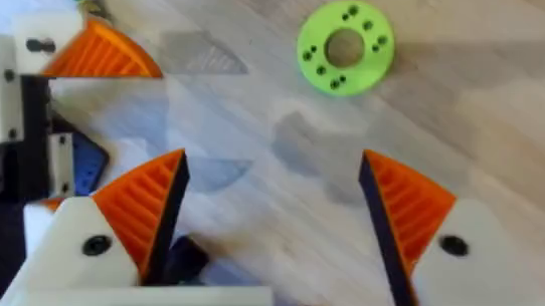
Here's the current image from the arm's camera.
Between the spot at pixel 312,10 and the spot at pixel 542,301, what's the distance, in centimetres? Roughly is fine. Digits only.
31
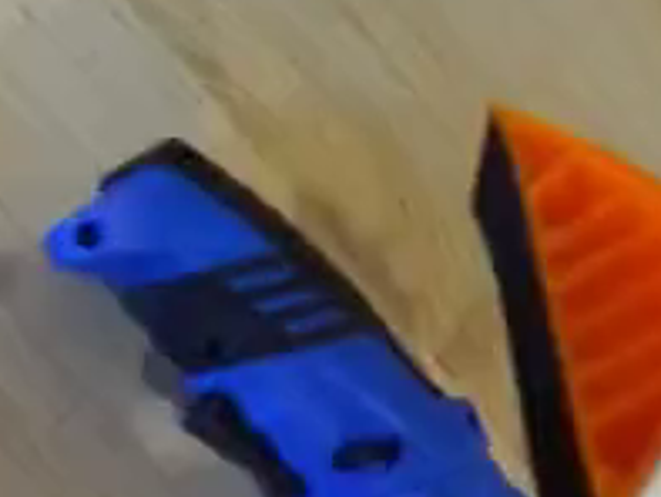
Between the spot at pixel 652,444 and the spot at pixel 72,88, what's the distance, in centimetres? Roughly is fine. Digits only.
22
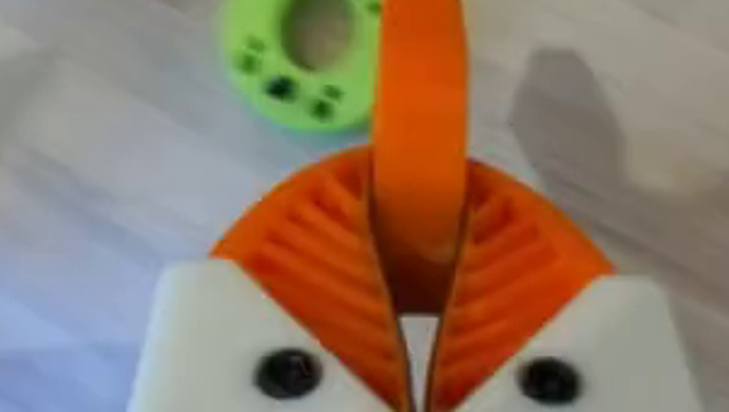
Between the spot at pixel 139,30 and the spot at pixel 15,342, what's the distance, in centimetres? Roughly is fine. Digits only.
16
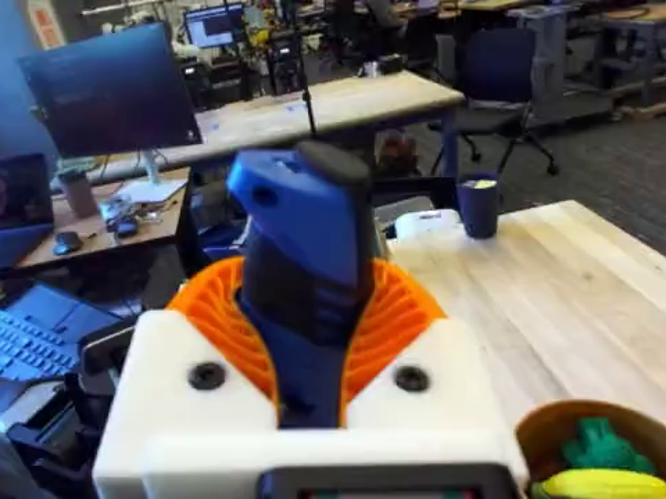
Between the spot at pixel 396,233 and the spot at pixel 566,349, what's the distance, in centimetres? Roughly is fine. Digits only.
44
